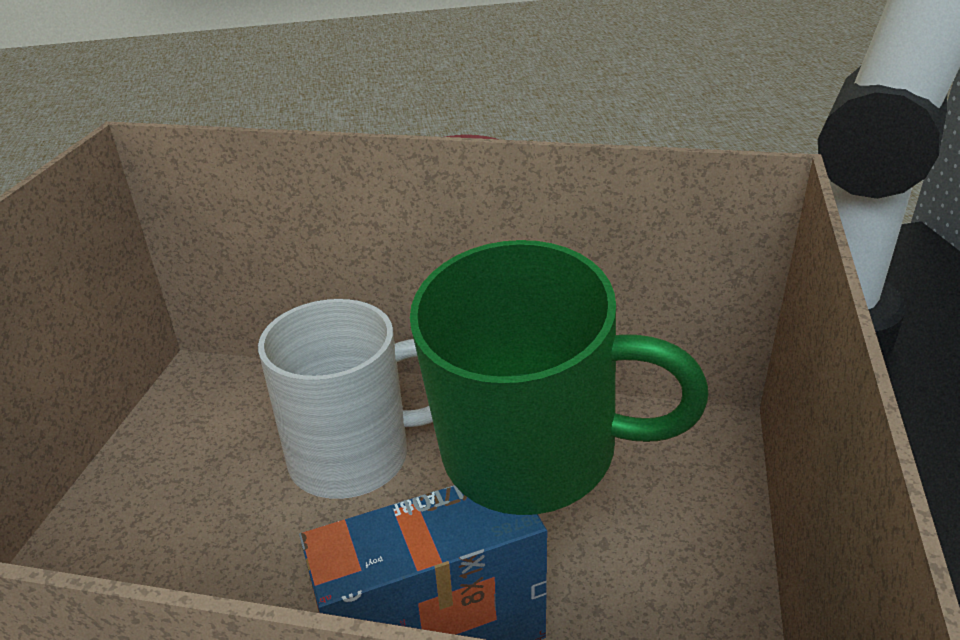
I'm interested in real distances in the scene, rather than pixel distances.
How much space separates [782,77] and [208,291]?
11.465 feet

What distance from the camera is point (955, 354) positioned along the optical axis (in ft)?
1.80

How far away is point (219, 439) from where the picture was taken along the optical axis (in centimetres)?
50.6

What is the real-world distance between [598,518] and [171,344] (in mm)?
316

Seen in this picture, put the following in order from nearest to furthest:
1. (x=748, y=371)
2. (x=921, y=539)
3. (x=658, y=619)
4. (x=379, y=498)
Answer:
1. (x=921, y=539)
2. (x=658, y=619)
3. (x=379, y=498)
4. (x=748, y=371)

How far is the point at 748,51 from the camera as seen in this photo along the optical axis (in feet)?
12.57

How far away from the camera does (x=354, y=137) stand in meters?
0.46

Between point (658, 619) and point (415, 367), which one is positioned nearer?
point (658, 619)

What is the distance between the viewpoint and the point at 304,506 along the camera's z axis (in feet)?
1.51

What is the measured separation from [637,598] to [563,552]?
0.04 meters

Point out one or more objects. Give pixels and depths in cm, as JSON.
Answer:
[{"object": "box", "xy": [434, 568], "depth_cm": 32.9}]

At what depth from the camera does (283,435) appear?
45.2 cm

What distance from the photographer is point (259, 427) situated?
0.51 metres

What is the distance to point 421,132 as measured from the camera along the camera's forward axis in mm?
3210

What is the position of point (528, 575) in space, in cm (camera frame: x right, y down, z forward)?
(2.1, 11.0, 35.5)

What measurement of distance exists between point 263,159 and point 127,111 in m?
3.43

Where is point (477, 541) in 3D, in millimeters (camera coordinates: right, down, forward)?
(-1, 91, 338)

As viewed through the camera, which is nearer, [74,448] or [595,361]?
[595,361]
